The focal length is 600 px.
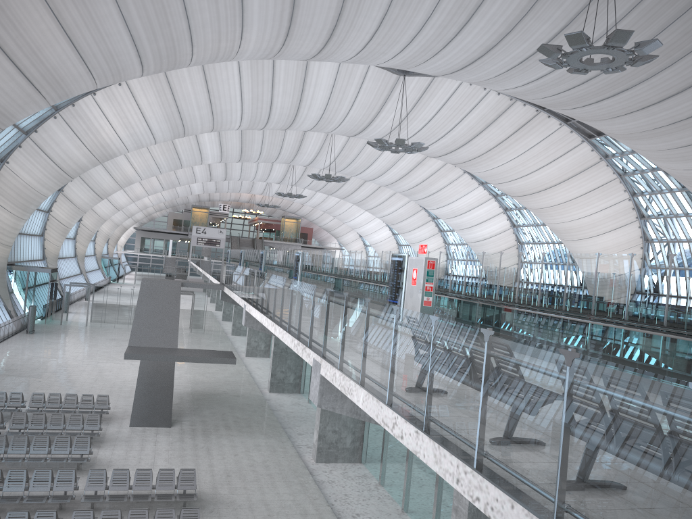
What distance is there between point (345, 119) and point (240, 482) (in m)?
32.2

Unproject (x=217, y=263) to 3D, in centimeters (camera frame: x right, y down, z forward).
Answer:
(-699, 24, 3254)

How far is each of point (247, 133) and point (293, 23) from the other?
33.0 m

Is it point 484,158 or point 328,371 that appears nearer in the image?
point 328,371

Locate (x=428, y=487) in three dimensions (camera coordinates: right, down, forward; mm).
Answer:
(2064, 5733, 15064)

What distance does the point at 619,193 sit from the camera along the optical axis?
154 feet

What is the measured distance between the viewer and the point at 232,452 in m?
19.5

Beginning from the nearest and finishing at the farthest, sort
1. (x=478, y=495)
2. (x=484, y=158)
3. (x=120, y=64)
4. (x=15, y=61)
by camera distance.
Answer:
(x=478, y=495)
(x=15, y=61)
(x=120, y=64)
(x=484, y=158)

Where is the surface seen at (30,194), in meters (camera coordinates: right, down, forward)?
(-20.67, -4.23, 39.29)

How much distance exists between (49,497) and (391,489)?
896cm

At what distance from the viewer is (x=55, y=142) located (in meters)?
37.3

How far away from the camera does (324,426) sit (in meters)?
19.6

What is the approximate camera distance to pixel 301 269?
2914 centimetres

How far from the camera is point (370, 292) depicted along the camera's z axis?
71.9 feet

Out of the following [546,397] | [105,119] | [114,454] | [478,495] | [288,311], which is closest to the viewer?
[546,397]

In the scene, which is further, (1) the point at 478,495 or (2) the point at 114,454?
(2) the point at 114,454

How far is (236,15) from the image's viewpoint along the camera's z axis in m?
23.4

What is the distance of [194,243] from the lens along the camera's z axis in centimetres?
2801

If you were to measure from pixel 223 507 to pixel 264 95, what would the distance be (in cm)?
3046

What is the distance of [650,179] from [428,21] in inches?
1046

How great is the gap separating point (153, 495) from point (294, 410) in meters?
11.7

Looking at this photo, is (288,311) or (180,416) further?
(180,416)

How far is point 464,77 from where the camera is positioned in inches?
1272
